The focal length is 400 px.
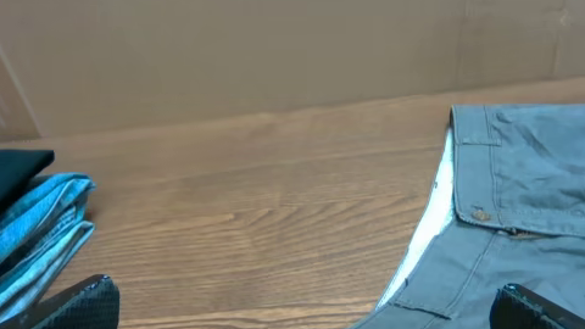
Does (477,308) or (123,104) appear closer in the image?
(477,308)

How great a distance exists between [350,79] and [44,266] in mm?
446

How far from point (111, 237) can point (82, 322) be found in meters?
0.351

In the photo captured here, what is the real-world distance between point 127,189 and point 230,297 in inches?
9.21

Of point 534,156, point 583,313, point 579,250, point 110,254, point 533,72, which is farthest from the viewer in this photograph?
point 533,72

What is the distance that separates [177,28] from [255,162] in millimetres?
230

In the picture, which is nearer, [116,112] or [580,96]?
[580,96]

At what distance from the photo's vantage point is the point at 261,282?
0.324 meters

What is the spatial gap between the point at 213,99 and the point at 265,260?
13.27 inches

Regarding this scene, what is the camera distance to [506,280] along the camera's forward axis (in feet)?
0.944

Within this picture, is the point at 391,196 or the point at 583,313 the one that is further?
the point at 391,196

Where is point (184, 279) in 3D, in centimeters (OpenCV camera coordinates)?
(-9.1, 9.7, 33.9)

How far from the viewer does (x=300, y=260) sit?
33.9cm

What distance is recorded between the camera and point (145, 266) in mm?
359

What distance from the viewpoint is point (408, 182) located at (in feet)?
1.358

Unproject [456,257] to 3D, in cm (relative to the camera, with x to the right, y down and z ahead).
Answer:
(13.2, 7.5, 31.5)

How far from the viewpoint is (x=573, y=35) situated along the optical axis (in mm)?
563

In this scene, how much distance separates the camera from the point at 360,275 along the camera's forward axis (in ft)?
1.031

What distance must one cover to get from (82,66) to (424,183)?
0.505 meters

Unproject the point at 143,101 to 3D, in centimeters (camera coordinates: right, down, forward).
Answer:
(-22.8, -9.6, 61.3)

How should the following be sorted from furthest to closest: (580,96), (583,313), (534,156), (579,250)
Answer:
1. (580,96)
2. (534,156)
3. (579,250)
4. (583,313)

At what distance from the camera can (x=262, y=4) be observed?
541mm

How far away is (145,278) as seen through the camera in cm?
34.6
